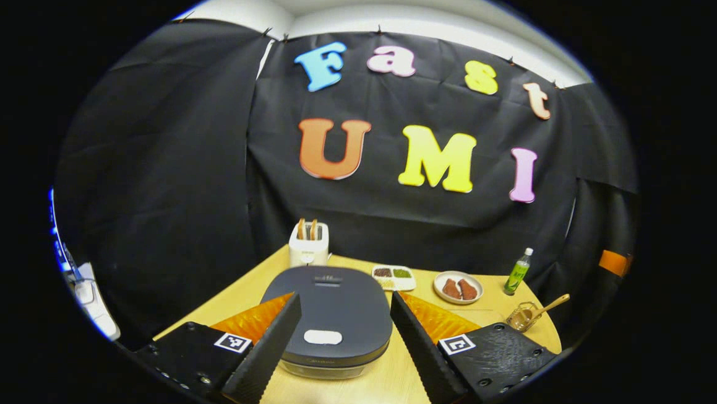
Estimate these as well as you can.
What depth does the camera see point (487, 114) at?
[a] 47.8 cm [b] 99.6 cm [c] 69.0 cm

c

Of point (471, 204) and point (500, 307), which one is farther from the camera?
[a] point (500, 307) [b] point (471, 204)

b

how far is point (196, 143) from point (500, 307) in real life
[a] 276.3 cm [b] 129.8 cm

b

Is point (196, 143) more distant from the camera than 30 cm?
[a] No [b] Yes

b

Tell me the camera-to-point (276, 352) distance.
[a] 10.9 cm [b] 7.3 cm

b

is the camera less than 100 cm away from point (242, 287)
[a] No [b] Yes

b

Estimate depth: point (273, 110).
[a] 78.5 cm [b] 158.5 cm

a

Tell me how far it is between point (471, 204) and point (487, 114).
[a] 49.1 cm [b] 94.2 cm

a

